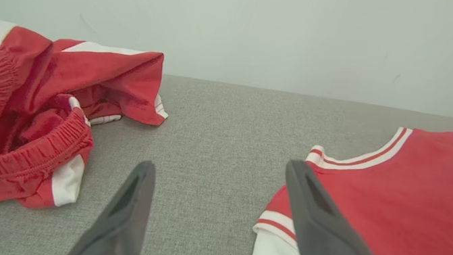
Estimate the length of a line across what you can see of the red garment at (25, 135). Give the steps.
Physical size ~ 12.0 cm
Edge pixels: (13, 198), (45, 38)
Size in pixels = sqrt((45 - 13)**2 + (198 - 38)**2) = 163 px
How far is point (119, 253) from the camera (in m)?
0.078
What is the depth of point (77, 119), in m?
0.229
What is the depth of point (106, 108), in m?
0.315
